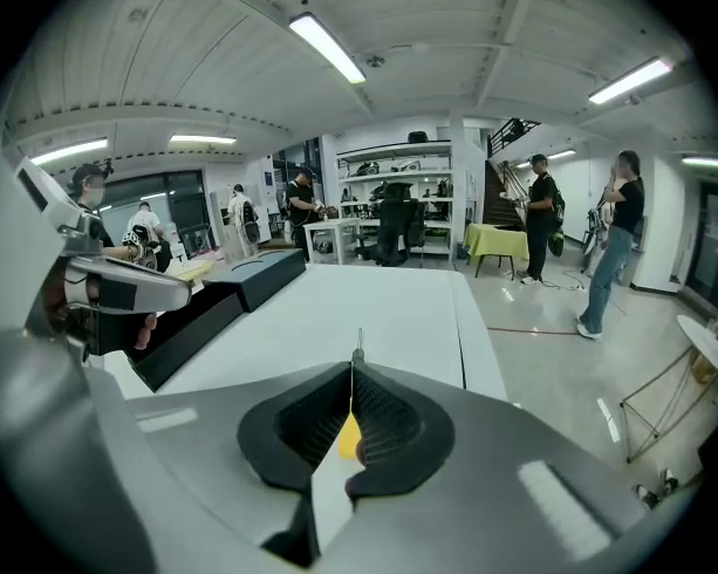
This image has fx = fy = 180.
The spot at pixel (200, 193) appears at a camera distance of 10.8 feet.
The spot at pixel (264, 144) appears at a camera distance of 11.1 feet.
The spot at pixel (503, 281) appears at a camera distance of 6.5 feet.
